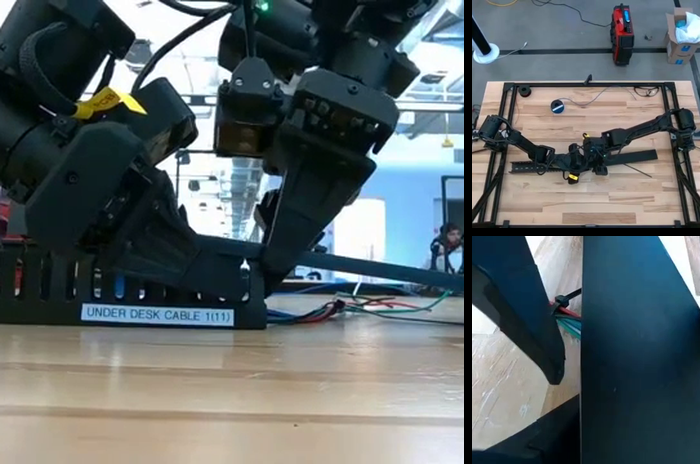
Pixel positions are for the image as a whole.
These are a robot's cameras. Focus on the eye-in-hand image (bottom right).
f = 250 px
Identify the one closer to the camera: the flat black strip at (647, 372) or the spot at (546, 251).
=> The flat black strip at (647, 372)
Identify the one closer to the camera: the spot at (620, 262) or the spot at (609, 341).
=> The spot at (609, 341)
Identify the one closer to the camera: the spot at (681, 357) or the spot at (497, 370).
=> The spot at (681, 357)
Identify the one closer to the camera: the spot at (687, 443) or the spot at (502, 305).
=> The spot at (687, 443)
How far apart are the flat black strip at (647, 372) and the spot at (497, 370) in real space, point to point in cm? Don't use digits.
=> Ten centimetres
